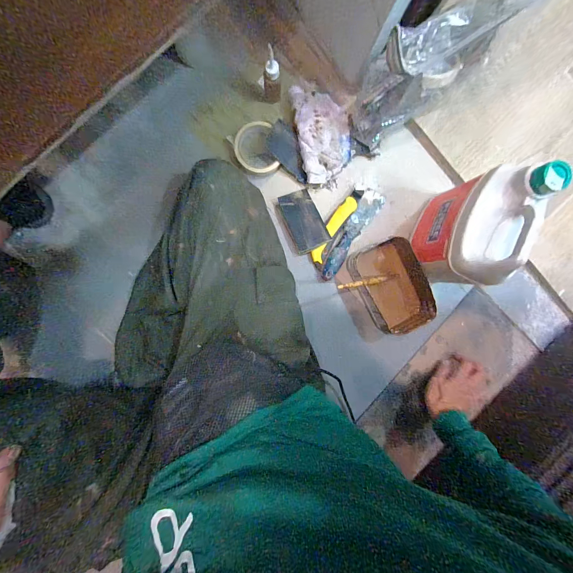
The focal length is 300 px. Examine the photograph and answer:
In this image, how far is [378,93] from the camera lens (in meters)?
0.510

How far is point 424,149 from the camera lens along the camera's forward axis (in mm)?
613

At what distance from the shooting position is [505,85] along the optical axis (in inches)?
23.40

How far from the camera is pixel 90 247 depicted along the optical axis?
0.604 meters

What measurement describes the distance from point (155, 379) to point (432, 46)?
603mm

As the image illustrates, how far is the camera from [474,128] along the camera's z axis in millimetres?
609

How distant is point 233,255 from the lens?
1.474 feet

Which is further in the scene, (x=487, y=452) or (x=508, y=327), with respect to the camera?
(x=508, y=327)

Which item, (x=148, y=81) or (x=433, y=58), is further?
(x=148, y=81)

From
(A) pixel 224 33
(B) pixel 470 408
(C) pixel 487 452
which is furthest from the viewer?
(B) pixel 470 408

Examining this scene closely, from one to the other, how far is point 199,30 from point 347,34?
0.267 m

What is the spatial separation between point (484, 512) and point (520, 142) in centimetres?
68.8

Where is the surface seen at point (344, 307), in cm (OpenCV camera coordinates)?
(12.4, 4.5, 63.1)

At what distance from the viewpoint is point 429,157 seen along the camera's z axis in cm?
61.6

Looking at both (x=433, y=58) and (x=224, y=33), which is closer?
(x=433, y=58)

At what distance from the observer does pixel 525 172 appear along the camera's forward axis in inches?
16.10

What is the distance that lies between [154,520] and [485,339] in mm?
686

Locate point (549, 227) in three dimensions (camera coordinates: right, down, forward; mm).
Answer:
(573, -128, 644)

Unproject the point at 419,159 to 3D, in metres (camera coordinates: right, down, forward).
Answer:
(0.279, -0.267, 0.623)

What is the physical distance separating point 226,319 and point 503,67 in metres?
0.722

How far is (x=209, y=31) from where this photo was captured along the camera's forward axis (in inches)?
20.77

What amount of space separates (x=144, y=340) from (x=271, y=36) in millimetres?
601

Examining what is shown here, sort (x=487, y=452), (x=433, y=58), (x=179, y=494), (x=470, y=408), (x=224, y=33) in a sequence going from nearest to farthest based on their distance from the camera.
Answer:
1. (x=179, y=494)
2. (x=433, y=58)
3. (x=487, y=452)
4. (x=224, y=33)
5. (x=470, y=408)
